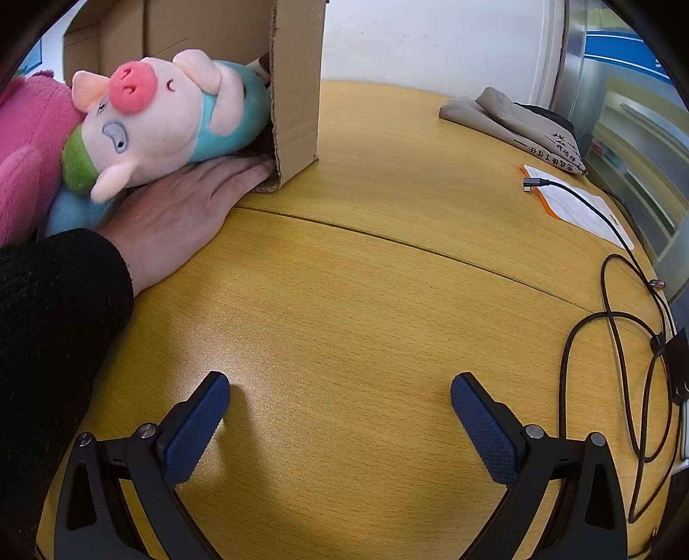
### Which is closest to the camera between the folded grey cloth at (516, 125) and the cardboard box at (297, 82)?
The cardboard box, it seems.

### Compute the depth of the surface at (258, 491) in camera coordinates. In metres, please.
The surface at (258, 491) sits about 0.085 m away.

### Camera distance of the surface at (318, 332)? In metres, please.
The camera is 0.133 m from the surface at (318, 332).

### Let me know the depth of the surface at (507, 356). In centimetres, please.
Approximately 12.2 cm.

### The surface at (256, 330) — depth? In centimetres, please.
Roughly 13.3 cm.

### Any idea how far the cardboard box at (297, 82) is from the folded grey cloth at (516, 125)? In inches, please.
Approximately 16.6 in.

